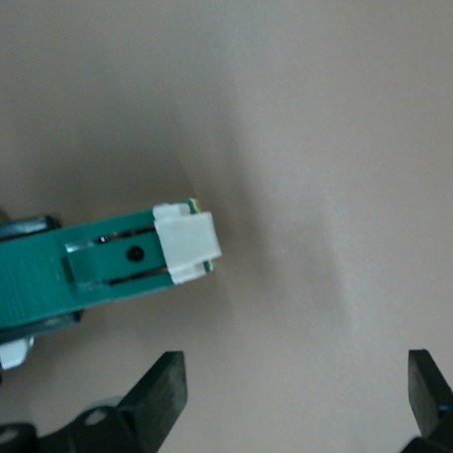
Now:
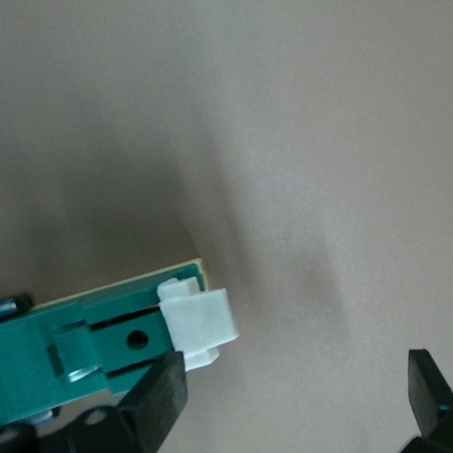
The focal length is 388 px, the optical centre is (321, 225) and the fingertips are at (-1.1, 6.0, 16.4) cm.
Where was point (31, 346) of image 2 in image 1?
[48, 258]
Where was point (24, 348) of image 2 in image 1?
[43, 259]
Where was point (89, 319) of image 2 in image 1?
[96, 236]
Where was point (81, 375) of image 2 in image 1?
[88, 285]
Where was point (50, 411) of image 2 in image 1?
[62, 314]
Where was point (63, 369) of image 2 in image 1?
[74, 278]
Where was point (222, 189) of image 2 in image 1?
[219, 138]
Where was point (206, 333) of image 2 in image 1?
[192, 249]
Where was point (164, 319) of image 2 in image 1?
[158, 236]
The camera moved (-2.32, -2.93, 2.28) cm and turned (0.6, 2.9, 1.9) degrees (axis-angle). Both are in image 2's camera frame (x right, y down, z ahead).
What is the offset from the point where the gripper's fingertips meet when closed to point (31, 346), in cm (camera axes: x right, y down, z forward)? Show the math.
Same point in image 1: (48, 258)
Lens distortion: small
Without the rotation = (48, 258) rotated by (-0.6, -2.9, -1.9) degrees = (19, 273)
Disparity in y = 273 - 346 = -73 px
Pixels from centre = 273 - 225 = 48 px
Depth = (focal length × move down - pixels from centre × move ahead) / disparity = (388 × (-2.93) - 48 × 2.28) / (-73) = (-1136.84 - 109.44) / (-73) = -1246.28 / (-73) = 17.1 cm
Right of the camera ≈ -13.0 cm
Down from the camera ≈ 5.4 cm
From the fingertips = (right, down, depth) - fingertips = (-13.0, 5.4, 17.1) - (-1.1, 6.0, 16.4) = (-11.9, -0.6, 0.7) cm
Is that point where the fingertips would close? no
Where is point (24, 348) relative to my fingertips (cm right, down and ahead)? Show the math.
Same point in image 1: (43, 259)
Lens distortion: small
Without the rotation = (43, 259) rotated by (-0.6, -2.9, -1.9) degrees = (13, 274)
Disparity in y = 274 - 348 = -74 px
Pixels from centre = 274 - 225 = 49 px
Depth = (focal length × move down - pixels from centre × move ahead) / disparity = (388 × (-2.93) - 49 × 2.28) / (-74) = (-1136.84 - 111.72) / (-74) = -1248.56 / (-74) = 16.9 cm
Right of the camera ≈ -13.1 cm
Down from the camera ≈ 5.5 cm
From the fingertips = (right, down, depth) - fingertips = (-13.1, 5.5, 16.9) - (-1.1, 6.0, 16.4) = (-12.0, -0.5, 0.5) cm
Is that point where the fingertips would close? no
